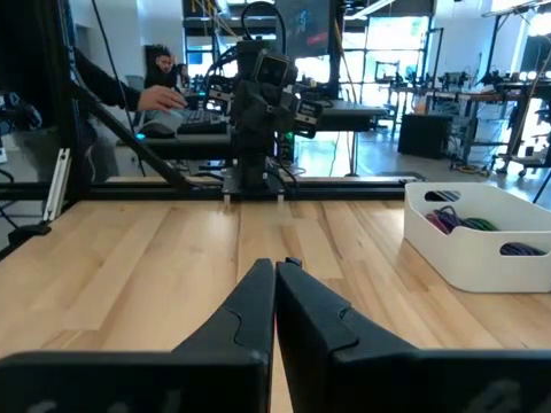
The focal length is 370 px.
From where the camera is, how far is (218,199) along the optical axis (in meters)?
0.758

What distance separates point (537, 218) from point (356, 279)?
246 mm

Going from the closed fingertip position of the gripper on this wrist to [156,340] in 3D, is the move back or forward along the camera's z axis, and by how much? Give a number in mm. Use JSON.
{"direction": "forward", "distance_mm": 246}

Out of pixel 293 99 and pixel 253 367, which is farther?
pixel 293 99

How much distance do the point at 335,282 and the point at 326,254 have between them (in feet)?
0.257

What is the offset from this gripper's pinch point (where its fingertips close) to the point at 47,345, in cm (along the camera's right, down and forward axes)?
(-22.1, 11.6, 22.8)

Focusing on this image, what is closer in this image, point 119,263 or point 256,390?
point 256,390

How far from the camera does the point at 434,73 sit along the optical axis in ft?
15.794

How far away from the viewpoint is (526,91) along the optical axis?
3990 millimetres

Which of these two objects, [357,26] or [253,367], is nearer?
[253,367]

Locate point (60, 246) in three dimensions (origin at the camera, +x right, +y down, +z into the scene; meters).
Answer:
(-0.328, 0.060, 0.534)

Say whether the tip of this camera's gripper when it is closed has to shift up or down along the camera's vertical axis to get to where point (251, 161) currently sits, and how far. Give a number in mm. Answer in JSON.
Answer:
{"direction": "up", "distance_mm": 110}

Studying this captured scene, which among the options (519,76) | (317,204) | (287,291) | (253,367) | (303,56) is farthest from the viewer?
(519,76)

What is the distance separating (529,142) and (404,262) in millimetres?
4680

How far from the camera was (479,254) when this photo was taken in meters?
0.439

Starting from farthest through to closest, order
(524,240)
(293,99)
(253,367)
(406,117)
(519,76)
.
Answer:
(406,117)
(519,76)
(293,99)
(524,240)
(253,367)

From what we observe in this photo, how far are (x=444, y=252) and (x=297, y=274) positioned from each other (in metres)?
0.442

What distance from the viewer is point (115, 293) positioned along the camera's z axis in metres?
0.426

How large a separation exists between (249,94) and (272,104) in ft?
0.153

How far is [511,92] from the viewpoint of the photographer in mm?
4133

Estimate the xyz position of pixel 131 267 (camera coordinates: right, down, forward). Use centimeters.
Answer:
(-19.5, 8.3, 48.6)

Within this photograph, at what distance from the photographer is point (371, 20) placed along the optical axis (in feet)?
16.275

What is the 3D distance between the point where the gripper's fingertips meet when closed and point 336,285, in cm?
37.5

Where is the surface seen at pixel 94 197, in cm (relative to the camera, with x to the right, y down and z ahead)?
(-37.5, -1.8, 73.7)

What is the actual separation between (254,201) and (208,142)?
1.204 feet

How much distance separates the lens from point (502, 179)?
4020 millimetres

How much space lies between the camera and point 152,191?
0.750 m
